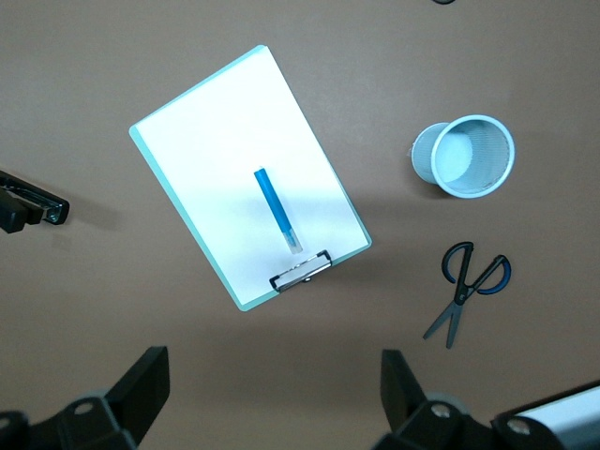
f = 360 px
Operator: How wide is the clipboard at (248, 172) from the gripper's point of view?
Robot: 22.1 cm.
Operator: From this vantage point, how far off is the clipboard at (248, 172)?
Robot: 50.4 cm.
